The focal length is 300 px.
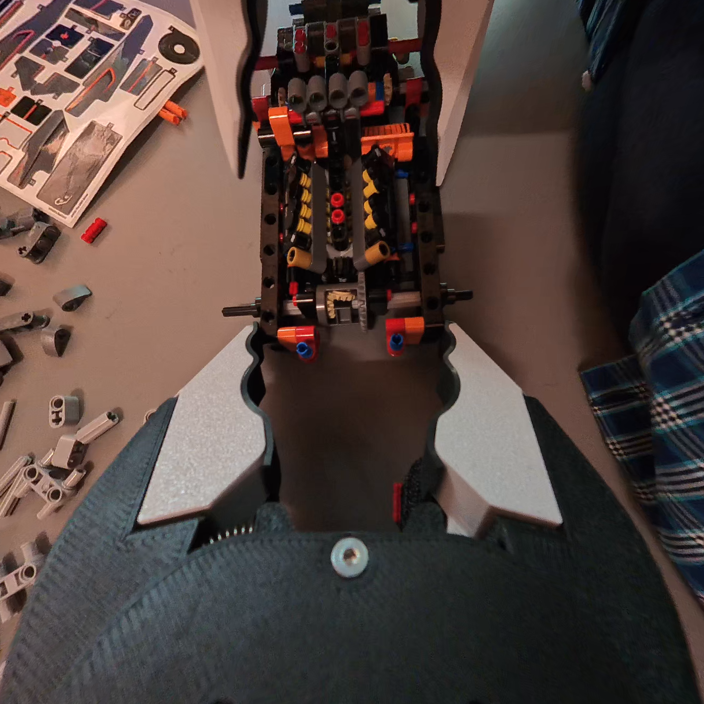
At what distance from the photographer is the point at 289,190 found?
0.136 meters

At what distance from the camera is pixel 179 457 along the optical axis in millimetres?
70

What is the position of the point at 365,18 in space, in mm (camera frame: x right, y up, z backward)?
(6, 165, -146)

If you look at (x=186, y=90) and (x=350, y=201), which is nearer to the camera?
(x=350, y=201)

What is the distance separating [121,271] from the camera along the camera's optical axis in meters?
0.164

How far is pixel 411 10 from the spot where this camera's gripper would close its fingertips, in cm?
21.8

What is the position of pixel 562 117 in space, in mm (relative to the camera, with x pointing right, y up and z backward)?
(124, 138, -174)

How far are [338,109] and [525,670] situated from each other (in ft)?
0.582

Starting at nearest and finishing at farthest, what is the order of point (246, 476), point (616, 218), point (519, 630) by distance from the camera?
point (519, 630) < point (246, 476) < point (616, 218)

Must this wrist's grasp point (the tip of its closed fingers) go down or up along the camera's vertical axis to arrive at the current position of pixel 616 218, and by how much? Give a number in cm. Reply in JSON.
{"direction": "up", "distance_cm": 4.5}

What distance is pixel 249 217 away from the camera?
0.552 ft

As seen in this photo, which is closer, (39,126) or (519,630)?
(519,630)

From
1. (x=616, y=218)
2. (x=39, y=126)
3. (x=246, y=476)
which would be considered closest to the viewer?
(x=246, y=476)

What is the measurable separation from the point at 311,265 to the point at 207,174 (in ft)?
0.346

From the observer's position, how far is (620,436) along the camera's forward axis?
129 millimetres

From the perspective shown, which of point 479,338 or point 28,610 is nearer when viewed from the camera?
point 28,610

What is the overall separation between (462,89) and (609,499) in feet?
0.502

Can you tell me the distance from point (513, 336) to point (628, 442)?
6.4cm

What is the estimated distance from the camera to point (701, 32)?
11.5 cm

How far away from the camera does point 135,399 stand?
14.9cm

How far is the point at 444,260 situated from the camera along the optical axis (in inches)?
6.25

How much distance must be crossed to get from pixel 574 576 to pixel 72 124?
299 mm

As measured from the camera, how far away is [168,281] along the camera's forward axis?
16.2 cm

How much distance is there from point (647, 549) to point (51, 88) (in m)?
0.338

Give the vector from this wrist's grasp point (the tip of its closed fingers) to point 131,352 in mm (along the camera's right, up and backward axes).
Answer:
(-115, -16, -2)

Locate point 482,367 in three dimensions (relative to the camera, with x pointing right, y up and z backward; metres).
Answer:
(0.044, -0.005, -0.100)

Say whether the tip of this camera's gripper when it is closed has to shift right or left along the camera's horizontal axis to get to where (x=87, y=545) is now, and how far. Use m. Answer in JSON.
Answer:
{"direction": "left", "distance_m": 0.049}
